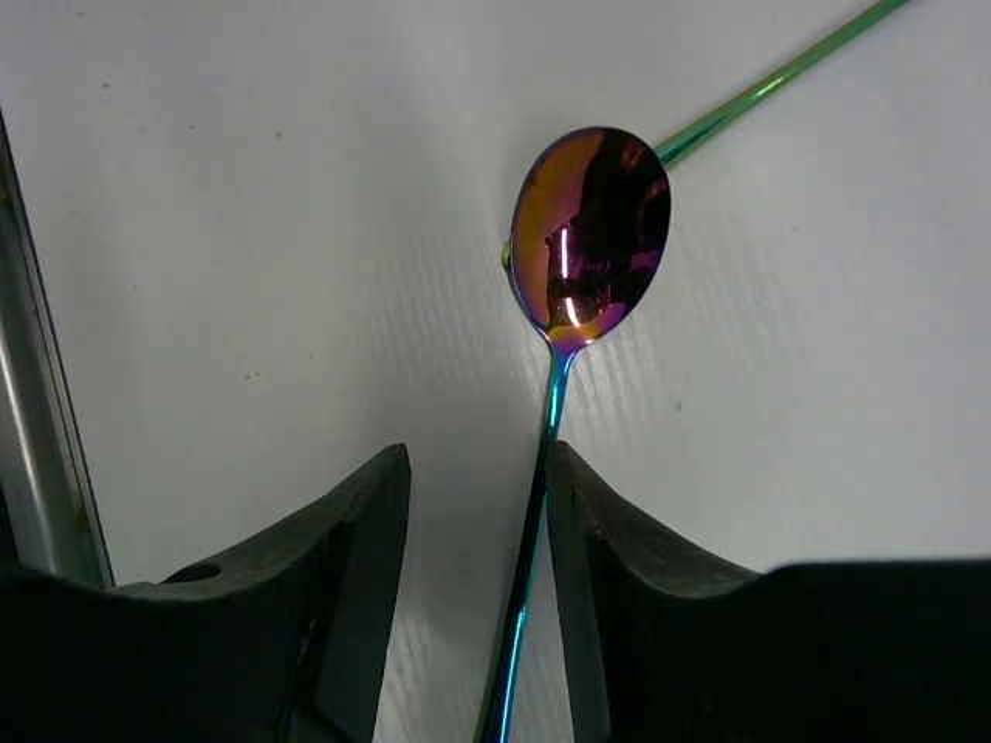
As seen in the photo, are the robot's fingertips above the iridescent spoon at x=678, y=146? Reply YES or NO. NO.
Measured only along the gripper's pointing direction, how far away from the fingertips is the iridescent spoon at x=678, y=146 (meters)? 0.075 meters.
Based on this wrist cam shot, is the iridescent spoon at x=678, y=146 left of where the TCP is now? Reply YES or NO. NO.
